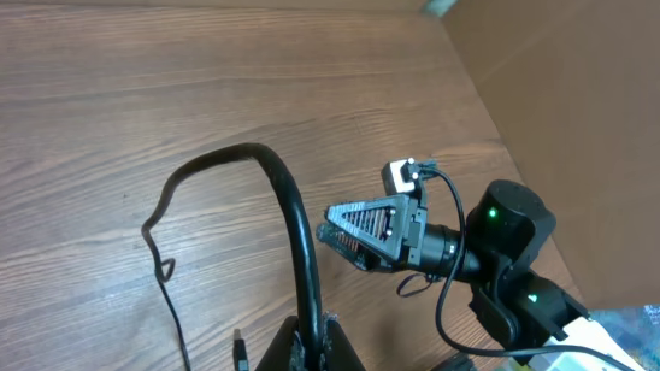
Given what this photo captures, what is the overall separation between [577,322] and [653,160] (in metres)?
0.560

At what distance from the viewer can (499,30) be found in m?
0.947

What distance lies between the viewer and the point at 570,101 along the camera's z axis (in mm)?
851

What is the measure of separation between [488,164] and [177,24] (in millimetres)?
726

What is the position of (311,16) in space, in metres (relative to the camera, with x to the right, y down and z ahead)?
(-0.041, -0.361, 0.844)

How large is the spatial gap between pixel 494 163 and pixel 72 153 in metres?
0.857

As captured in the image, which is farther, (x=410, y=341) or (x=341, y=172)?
(x=341, y=172)

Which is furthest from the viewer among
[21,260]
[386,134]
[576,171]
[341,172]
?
[576,171]

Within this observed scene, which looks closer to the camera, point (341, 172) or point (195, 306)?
point (195, 306)

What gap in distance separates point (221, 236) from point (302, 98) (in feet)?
1.039

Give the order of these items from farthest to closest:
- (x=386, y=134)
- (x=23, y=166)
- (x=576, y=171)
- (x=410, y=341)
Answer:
(x=576, y=171)
(x=386, y=134)
(x=410, y=341)
(x=23, y=166)

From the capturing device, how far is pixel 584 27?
0.803m

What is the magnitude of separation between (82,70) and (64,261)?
0.290 meters

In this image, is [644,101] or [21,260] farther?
[644,101]

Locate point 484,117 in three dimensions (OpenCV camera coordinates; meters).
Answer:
(0.387, -0.170, 0.998)

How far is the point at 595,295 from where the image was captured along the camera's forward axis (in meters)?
0.890

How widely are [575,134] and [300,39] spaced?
0.619 meters

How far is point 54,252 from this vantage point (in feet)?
1.554

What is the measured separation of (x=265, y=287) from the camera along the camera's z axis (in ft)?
1.907

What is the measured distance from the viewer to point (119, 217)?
0.524 m

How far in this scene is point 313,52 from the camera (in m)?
0.808

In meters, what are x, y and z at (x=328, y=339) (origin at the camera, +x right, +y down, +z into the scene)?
(0.000, 0.031, 0.079)

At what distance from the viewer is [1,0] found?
0.558 m
